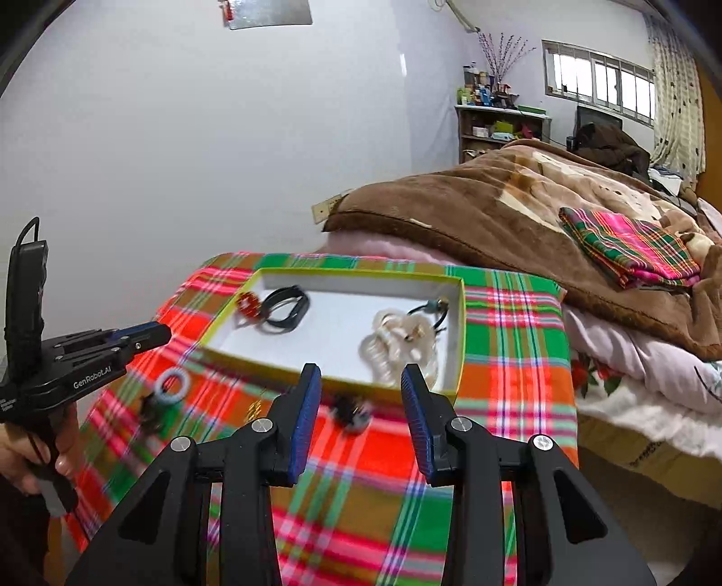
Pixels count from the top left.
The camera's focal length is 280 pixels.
Looking at this photo, is the spot at pixel (395, 533) or the spot at pixel (393, 103) farther from where the picture was taken?
(1) the spot at pixel (395, 533) (2) the spot at pixel (393, 103)
2
Let me know the depth of the spot at pixel (306, 189).
(1) 68.9 centimeters (2) 180.7 centimeters (3) 111.6 centimeters (4) 292.5 centimeters
3
Distance from camera: which is greater, the spot at pixel (523, 326) or the spot at pixel (510, 128)?
(1) the spot at pixel (510, 128) (2) the spot at pixel (523, 326)
1
How much is the distance from the spot at pixel (523, 326) to the spot at pixel (393, 103)?
(1) 274.3 centimeters (2) 148.9 centimeters
2
